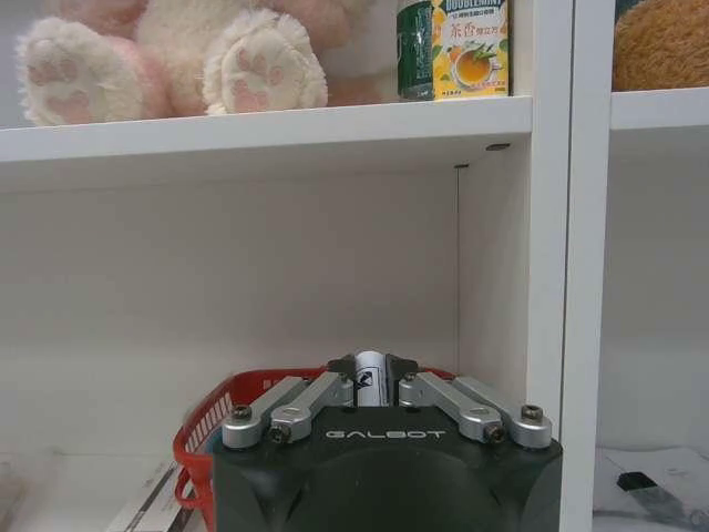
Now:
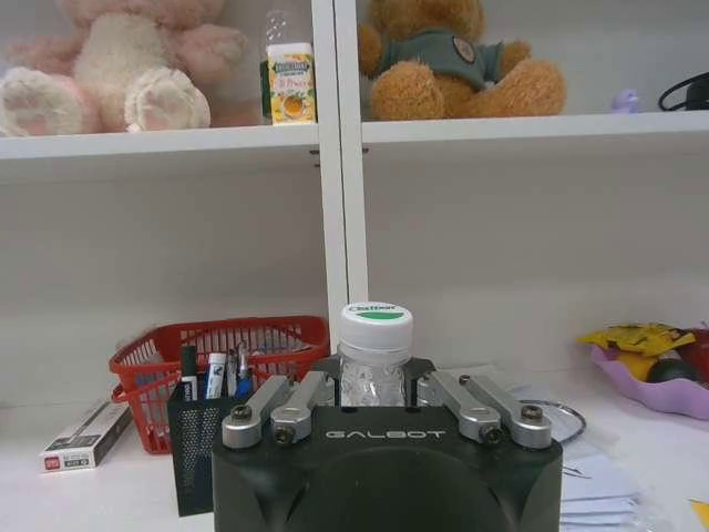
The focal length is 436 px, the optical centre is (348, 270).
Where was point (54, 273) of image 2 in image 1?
[115, 298]
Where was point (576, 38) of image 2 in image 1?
out of view
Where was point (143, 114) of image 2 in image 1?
[231, 87]
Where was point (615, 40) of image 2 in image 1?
out of view
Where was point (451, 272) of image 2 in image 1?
[635, 317]
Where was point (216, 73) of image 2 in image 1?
[332, 30]
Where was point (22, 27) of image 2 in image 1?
out of view
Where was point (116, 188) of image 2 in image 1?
[189, 195]
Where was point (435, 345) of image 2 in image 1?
[604, 416]
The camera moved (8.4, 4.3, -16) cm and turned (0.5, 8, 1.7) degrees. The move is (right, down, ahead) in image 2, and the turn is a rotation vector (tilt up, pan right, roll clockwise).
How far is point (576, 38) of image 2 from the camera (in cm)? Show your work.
In image 1: out of view, so can't triangulate
Depth: about 61.5 cm
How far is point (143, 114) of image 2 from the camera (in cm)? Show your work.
In image 1: (231, 87)
Lens distortion: small
Corrected for the turn = (231, 87) rotated by (-0.5, -8, -1.7) degrees = (158, 87)
Disparity in y = 87 - 114 = -27 px
Pixels from centre = 87 - 270 = -183 px
Depth = (focal length * move down - pixels from centre * move ahead) / disparity = (436 * 4.3 - (-183) * (-16)) / (-27) = (1874.8 - 2928) / (-27) = -1053.2 / (-27) = 39.0 cm
